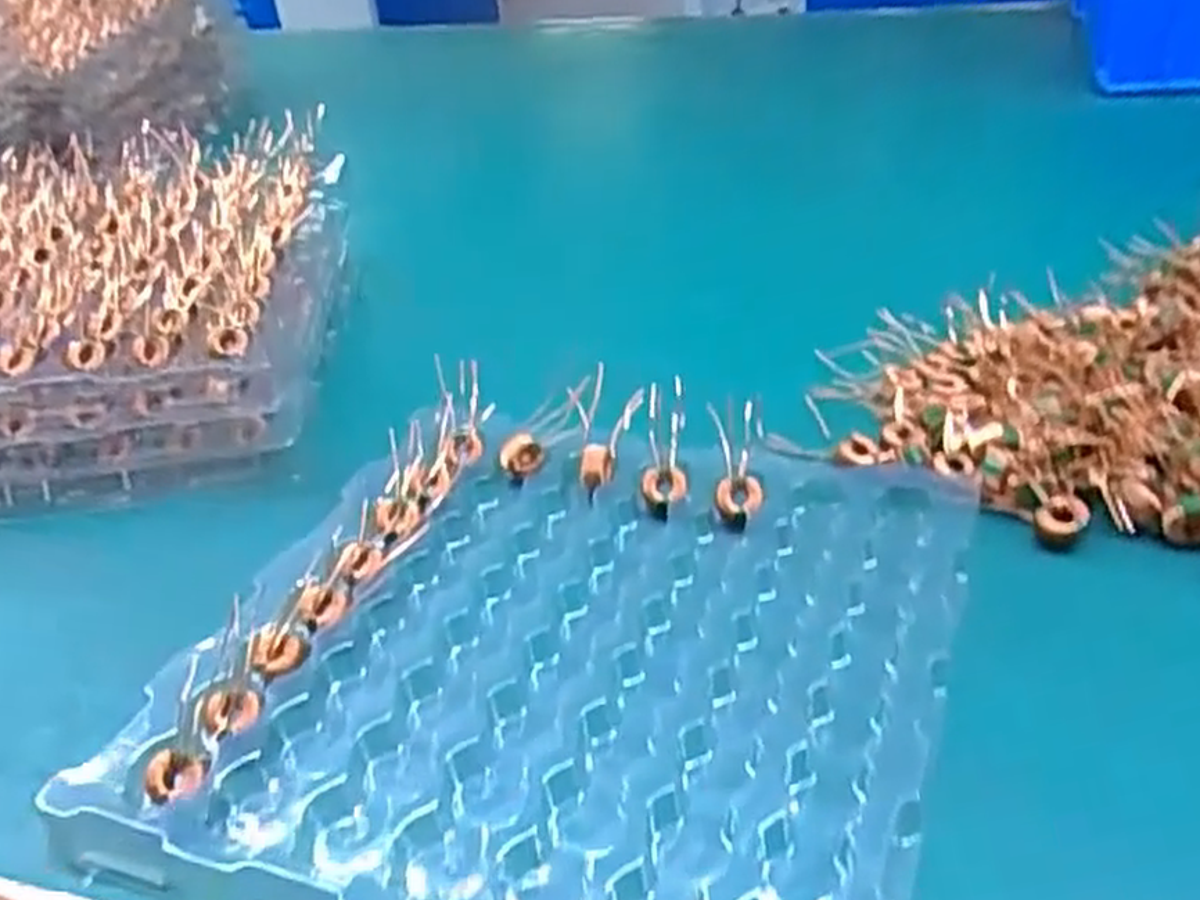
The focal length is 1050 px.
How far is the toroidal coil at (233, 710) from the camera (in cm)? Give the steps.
Opposite edges: (198, 709), (260, 709)
Real size ≈ 2.4 cm
Apparent size = 260 - 198 = 62 px
Distance = focal length · real size / apparent size = 1050 · 2.4 / 62 = 40.6 cm
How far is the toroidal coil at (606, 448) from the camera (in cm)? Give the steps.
Opposite edges: (635, 390), (594, 492)
Real size ≈ 5.5 cm
Apparent size = √((635 - 594)² + (492 - 390)²) = 110 px
Distance = focal length · real size / apparent size = 1050 · 5.5 / 110 = 52.5 cm
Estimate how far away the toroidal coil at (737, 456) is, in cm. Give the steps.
Opposite edges: (716, 409), (730, 527)
Real size ≈ 5.7 cm
Apparent size = √((730 - 716)² + (527 - 409)²) = 119 px
Distance = focal length · real size / apparent size = 1050 · 5.7 / 119 = 50.3 cm
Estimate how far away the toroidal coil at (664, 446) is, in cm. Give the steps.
Opposite edges: (660, 387), (660, 518)
Real size ≈ 6.4 cm
Apparent size = 518 - 387 = 131 px
Distance = focal length · real size / apparent size = 1050 · 6.4 / 131 = 51.3 cm
